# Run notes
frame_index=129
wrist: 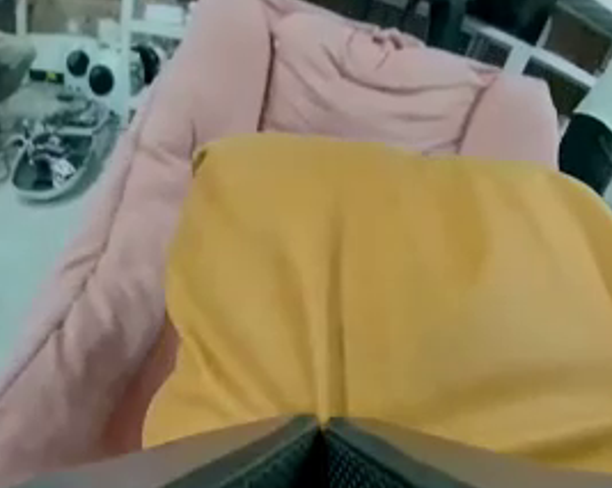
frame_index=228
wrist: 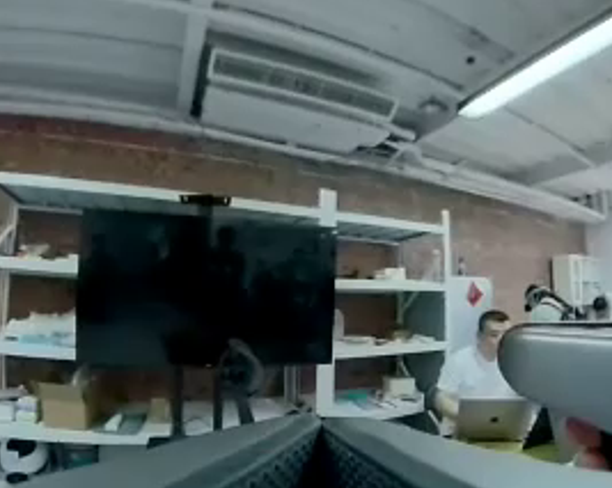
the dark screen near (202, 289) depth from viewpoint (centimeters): 154
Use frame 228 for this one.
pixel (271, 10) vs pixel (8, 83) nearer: pixel (271, 10)
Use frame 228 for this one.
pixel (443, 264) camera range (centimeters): 238
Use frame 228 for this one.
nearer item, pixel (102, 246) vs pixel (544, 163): pixel (102, 246)
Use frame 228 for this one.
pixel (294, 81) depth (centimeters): 202
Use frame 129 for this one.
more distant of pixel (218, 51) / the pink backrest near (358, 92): pink backrest near (358, 92)
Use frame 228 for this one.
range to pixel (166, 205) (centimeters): 176
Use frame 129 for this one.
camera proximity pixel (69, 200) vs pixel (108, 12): pixel (69, 200)
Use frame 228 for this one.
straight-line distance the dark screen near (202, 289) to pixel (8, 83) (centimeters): 234
